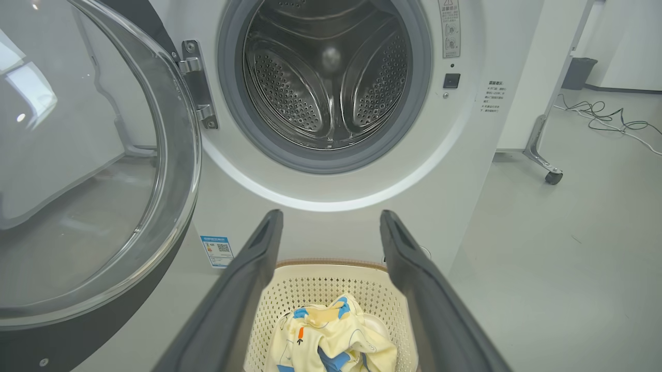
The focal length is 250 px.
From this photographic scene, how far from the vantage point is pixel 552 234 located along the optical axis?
2.432ft

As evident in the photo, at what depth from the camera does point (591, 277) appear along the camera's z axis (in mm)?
610

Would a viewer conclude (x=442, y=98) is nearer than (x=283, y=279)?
Yes

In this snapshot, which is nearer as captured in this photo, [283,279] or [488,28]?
[488,28]

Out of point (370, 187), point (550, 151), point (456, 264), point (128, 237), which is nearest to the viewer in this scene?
point (128, 237)

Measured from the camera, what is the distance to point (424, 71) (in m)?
0.368

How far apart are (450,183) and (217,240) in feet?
1.620

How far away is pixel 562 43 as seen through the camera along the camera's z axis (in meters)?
0.876

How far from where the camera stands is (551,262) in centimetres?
65.4

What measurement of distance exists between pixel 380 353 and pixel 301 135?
392 millimetres

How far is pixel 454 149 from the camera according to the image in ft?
1.357

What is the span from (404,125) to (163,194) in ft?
1.185

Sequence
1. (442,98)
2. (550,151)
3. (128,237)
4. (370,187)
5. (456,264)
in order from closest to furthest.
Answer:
(128,237), (442,98), (370,187), (456,264), (550,151)

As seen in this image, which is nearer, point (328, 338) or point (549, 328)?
point (328, 338)

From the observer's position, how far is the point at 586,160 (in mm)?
1146

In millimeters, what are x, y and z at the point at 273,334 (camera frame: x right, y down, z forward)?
(-101, 280, 461)

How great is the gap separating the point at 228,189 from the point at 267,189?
7.1 centimetres

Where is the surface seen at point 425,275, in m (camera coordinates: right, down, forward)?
(0.028, 0.028, 0.074)

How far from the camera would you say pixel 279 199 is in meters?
0.502

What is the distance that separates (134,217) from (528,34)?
1.804 ft

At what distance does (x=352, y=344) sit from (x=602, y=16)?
374.8 centimetres

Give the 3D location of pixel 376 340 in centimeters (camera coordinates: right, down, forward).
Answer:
(8.0, 27.4, 43.2)

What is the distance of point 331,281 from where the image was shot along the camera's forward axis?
515 millimetres
